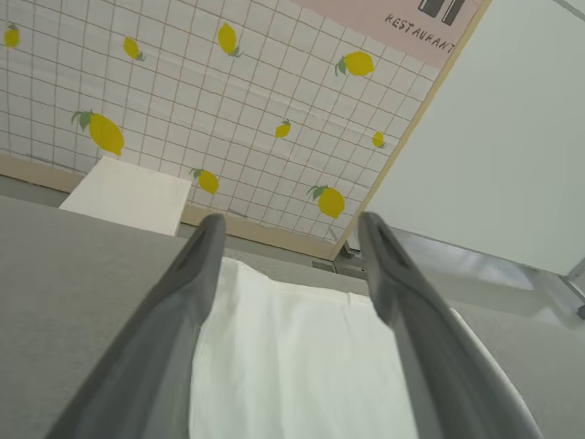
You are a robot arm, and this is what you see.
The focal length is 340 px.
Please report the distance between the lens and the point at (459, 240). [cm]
128.8

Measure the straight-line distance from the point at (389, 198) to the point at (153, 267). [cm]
94.1

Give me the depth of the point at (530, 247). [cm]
134.8

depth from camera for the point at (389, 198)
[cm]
114.0

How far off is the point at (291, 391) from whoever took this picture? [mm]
274

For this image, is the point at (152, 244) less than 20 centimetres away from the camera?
No

